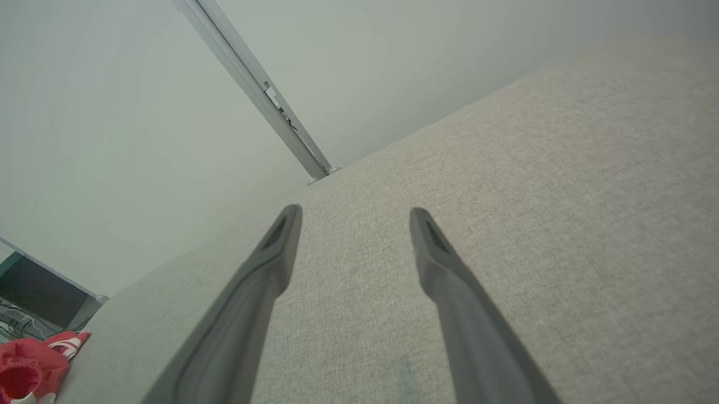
### Does point x=265, y=58 lie farther from the camera than point x=364, y=299? Return JSON.
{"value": true}

### What distance separates point x=141, y=211 from the camera? (in cm) No need to be exact. Return JSON.
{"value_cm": 78}

### How far does point x=197, y=313 lie from the point of view of this shot? (in cm) No need to be exact. Return JSON.
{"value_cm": 31}

### I want to know how far point x=355, y=378 is from point x=197, y=313. (in cm) No need to be exact. Return JSON.
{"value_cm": 23}

### Depth order question: does point x=208, y=214 come after point x=411, y=316 going away from the camera? Return JSON.
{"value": true}

### Estimate depth: point x=355, y=378. (in cm) No need to be exact. Return JSON.
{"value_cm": 17}

### What's the distance between point x=141, y=211 and point x=208, y=214? (in cm) No need to be exact. Return JSON.
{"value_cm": 19}

### Not the pixel distance, the real one: how far is point x=364, y=299 from point x=411, y=316? (in cm) No need to be exact. Return JSON.
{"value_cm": 4}

